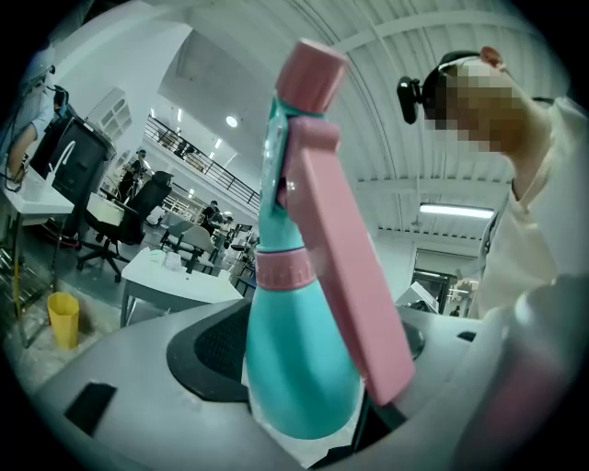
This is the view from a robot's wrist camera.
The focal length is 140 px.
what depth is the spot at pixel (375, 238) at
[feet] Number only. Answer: 11.8
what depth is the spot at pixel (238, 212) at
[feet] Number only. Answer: 23.6
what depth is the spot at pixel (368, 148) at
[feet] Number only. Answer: 5.1
